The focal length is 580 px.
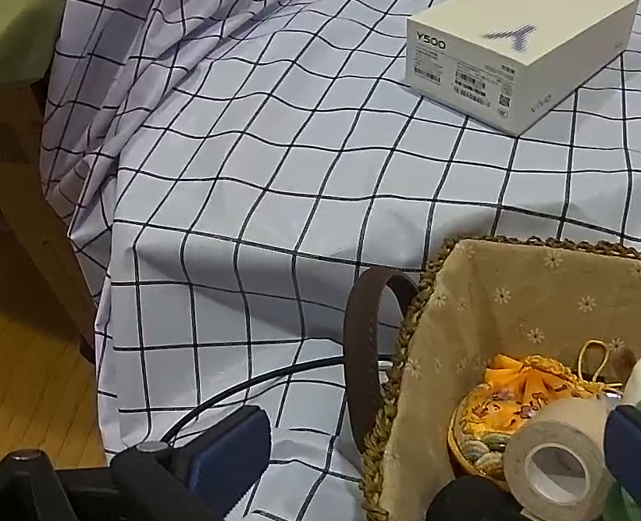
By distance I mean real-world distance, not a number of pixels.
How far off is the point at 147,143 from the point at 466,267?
9.49 inches

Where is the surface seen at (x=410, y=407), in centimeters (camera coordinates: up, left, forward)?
(-5.5, -3.3, 21.3)

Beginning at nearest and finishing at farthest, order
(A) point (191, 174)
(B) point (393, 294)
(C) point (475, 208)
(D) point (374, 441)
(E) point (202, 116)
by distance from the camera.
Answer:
(D) point (374, 441) < (B) point (393, 294) < (C) point (475, 208) < (A) point (191, 174) < (E) point (202, 116)

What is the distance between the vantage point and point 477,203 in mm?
292

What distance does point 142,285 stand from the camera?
348 millimetres

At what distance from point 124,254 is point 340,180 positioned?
0.459 ft

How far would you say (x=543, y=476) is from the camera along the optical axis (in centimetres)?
20.4

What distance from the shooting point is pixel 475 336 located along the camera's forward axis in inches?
11.40

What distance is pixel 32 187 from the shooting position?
2.006 ft

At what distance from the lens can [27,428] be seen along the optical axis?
92.8 cm

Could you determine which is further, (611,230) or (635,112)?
(635,112)

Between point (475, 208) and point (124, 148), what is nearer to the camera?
point (475, 208)

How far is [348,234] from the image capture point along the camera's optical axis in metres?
0.308

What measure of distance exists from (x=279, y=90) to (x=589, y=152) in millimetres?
212

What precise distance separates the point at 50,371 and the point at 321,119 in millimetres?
857

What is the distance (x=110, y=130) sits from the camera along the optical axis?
418 mm

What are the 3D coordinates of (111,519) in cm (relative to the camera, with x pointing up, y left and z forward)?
(-4.1, 3.6, 8.5)

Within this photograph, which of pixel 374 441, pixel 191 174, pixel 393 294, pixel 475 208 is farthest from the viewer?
pixel 191 174

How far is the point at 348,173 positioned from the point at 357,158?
0.013 metres

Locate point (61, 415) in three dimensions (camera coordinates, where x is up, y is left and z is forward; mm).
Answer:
(-262, 469, 935)

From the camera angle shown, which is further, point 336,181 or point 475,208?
point 336,181

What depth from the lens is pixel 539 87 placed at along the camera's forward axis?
0.327m

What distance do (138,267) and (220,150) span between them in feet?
0.295
